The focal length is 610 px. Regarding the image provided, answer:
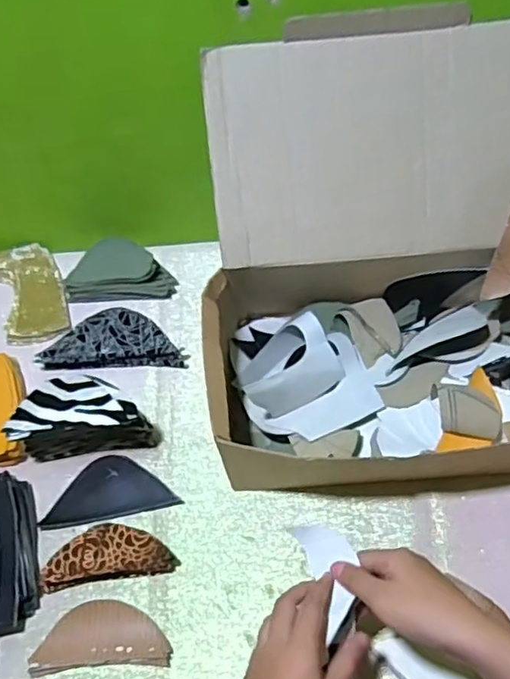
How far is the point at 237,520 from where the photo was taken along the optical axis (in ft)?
1.854

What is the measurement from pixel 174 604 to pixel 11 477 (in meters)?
0.206

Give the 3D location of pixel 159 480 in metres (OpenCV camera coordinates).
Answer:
(-0.092, 0.139, 0.588)

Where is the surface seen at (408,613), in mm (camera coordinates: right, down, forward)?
(102, 183, 377)

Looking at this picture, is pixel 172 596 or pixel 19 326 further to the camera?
pixel 19 326

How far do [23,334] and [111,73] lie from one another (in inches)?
11.29

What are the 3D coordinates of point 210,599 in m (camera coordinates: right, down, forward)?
(-0.040, 0.236, 0.527)

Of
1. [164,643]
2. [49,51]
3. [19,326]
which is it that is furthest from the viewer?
[19,326]

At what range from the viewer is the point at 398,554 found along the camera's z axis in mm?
417

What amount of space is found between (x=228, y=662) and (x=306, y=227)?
402 mm

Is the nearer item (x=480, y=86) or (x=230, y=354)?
(x=480, y=86)

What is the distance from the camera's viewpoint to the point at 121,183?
28.29 inches

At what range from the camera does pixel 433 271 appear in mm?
615

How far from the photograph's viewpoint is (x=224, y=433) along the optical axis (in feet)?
1.658

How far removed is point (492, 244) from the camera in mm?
581

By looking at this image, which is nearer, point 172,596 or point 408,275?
point 172,596

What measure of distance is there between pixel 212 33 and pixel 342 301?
269 millimetres

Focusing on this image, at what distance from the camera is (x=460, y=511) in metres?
0.541

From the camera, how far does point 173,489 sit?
23.27 inches

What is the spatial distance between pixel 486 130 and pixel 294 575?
1.444ft

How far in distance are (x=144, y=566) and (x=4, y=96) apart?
476 millimetres

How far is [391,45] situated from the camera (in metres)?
0.562

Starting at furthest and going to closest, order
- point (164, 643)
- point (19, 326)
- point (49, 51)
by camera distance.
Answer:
point (19, 326) → point (49, 51) → point (164, 643)
